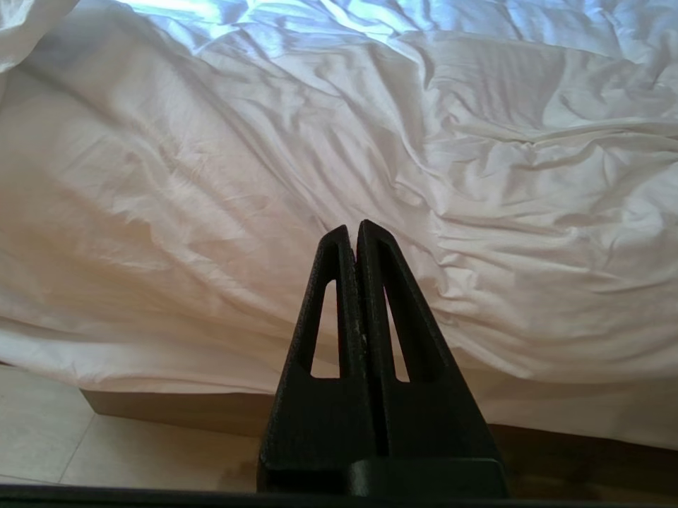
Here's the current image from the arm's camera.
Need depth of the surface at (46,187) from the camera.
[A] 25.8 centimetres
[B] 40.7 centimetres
B
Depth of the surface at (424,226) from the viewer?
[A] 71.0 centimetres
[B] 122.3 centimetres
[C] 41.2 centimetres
C
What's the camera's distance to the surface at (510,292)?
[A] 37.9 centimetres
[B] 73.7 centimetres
A
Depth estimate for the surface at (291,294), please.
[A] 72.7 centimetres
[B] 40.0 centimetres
B
